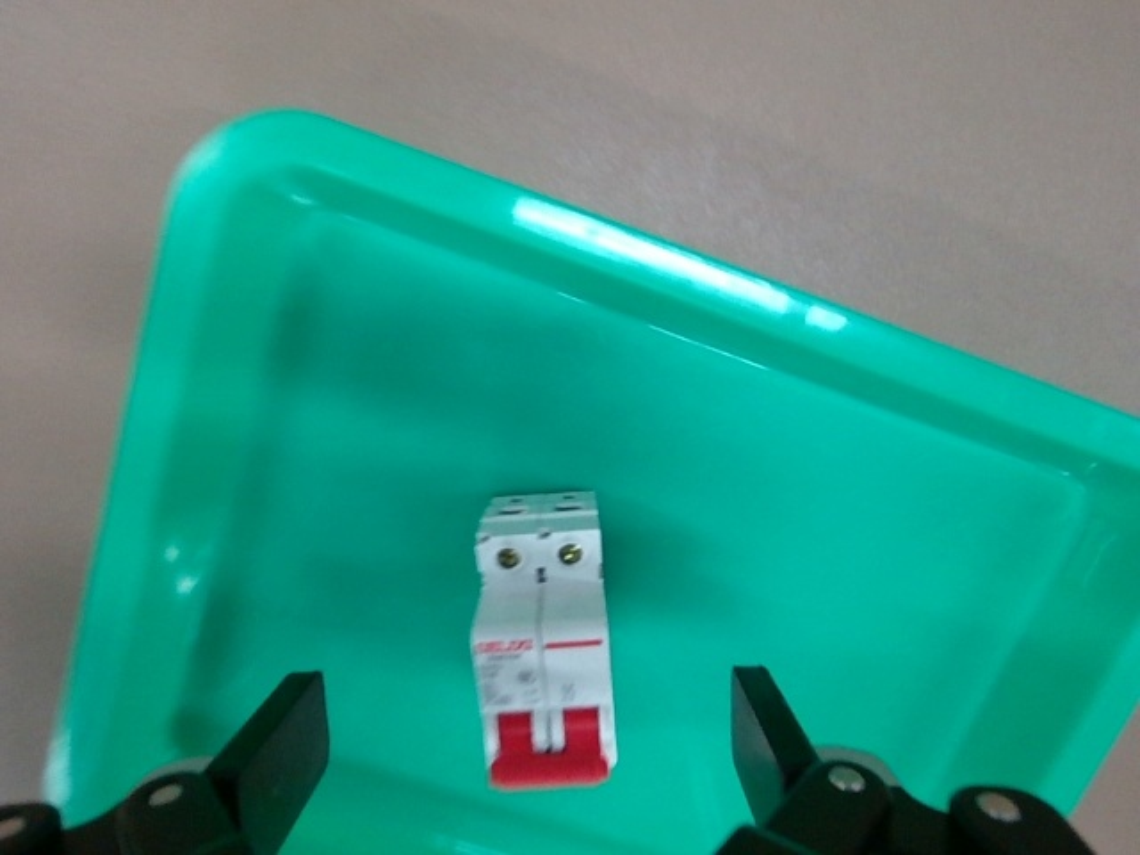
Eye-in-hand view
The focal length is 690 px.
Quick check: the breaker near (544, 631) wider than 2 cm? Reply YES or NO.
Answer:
YES
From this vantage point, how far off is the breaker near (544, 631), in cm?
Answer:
Estimated at 18.2 cm.
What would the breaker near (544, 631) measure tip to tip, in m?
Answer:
Around 0.086 m, longest side.
